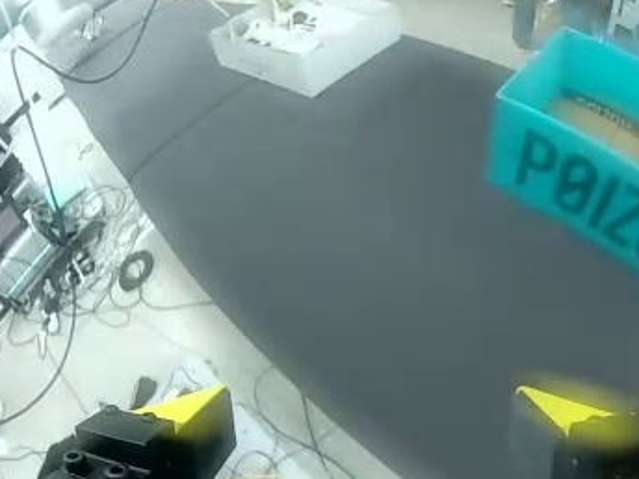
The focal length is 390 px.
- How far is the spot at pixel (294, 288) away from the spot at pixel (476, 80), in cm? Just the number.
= 53.5
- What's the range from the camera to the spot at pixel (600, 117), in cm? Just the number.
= 54.5
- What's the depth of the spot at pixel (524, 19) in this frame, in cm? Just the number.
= 189.8
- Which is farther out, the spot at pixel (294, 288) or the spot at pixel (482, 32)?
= spot at pixel (482, 32)
